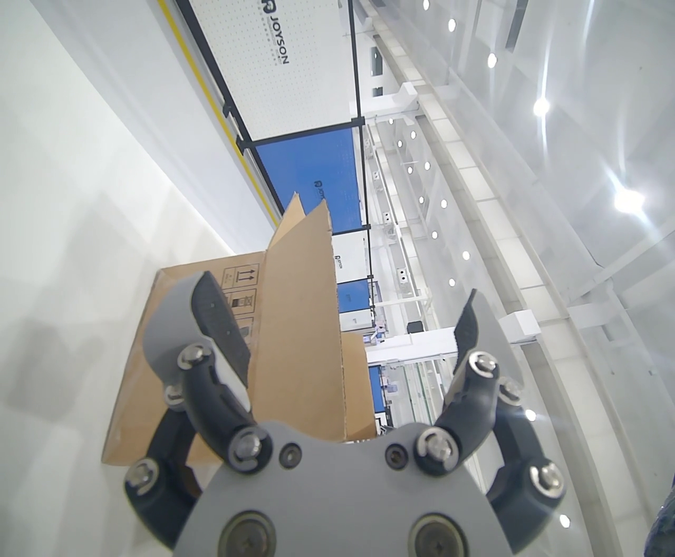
[request] Which of the point at (189, 90) and the point at (518, 330) is at the front, depth-wise?
[reply] The point at (189, 90)
[request] Say how far the point at (189, 90) is from the point at (409, 370).
[reply] Around 6.87 m
[request] Of the two, the point at (409, 370) and the point at (605, 375), which one is farther back?
[reply] The point at (409, 370)
[request] Camera-wise, the point at (590, 115) or the point at (238, 121), which is closer?
[reply] The point at (238, 121)
[request] Please report the distance between the lens and the point at (564, 115).
[reply] Around 3.55 m
[request] In three-dimensional space, how far apart are the point at (564, 115) and the point at (590, 115)?
[reply] Around 0.45 m
[request] How far from the point at (238, 121) is the point at (605, 375)?
[reply] Around 5.90 m
